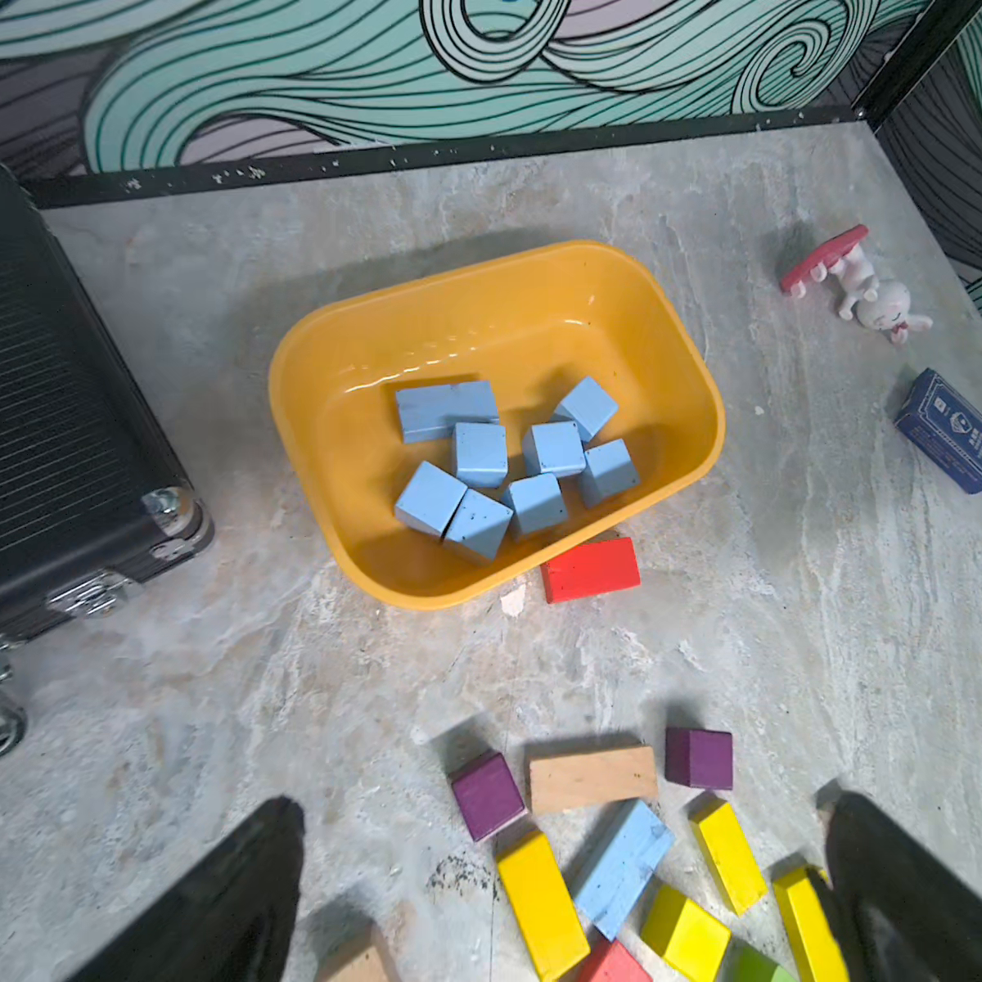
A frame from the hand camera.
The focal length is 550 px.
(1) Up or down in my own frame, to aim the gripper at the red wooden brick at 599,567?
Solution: In the end effector's frame, pointing straight at the red wooden brick at 599,567 requires the gripper to move down.
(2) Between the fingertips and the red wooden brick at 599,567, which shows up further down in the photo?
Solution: The fingertips are further down in the photo.
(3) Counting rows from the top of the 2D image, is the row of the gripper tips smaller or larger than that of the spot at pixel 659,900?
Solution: The row number is smaller for the gripper tips.
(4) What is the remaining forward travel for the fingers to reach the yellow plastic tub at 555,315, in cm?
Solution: About 35.3 centimetres along the axis.
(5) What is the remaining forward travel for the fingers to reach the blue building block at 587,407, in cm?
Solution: About 28.6 centimetres along the axis.
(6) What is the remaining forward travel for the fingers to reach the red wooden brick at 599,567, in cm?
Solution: About 23.1 centimetres along the axis.
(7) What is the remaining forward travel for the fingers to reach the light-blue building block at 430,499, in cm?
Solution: About 21.8 centimetres along the axis.
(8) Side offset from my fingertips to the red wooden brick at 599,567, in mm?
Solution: It comes to 22 millimetres to the right.
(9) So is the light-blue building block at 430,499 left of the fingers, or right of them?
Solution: I'm going with left.
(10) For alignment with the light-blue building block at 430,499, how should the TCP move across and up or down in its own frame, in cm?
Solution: Go 7.6 centimetres to the left and 5.3 centimetres down.
